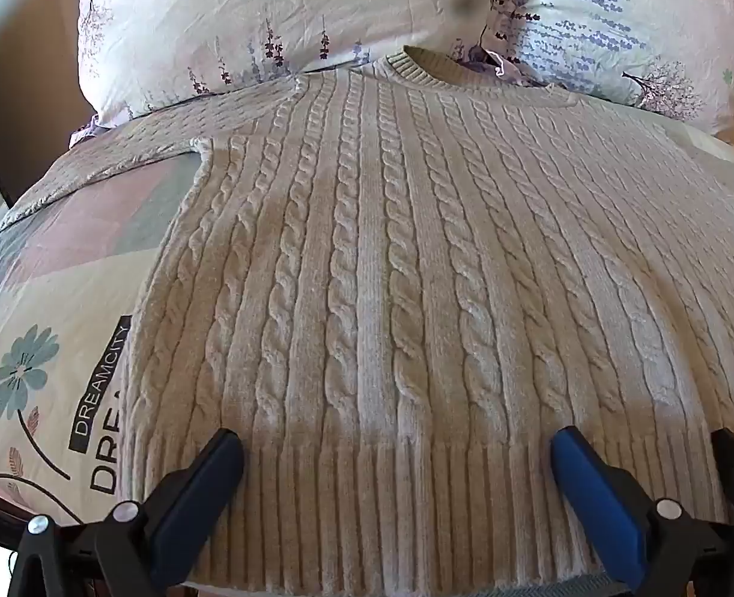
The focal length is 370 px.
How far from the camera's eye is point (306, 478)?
0.102 metres

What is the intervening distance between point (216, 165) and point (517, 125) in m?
0.239

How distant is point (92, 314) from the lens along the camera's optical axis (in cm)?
18.0

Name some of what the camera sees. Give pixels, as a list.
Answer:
- beige cable-knit sweater (400, 276)

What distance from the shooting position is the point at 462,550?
8.5 centimetres

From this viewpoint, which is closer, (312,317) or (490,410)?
(490,410)

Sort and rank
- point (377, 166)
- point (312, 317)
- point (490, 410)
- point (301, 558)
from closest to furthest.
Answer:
point (301, 558) → point (490, 410) → point (312, 317) → point (377, 166)

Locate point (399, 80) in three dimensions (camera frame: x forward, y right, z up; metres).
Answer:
(0.347, 0.030, 0.235)

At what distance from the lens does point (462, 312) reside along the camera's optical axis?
0.451 ft

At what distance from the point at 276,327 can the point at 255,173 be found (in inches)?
5.11

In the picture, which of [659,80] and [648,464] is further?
[659,80]

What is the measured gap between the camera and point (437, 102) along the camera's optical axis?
0.301 m

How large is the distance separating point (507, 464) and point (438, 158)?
19.0 centimetres

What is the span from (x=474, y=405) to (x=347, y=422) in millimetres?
42

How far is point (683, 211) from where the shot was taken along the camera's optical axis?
197 mm

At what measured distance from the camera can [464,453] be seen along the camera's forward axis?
0.103m

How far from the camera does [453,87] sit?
331 mm

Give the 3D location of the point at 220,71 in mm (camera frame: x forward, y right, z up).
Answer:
(384, -193, 295)
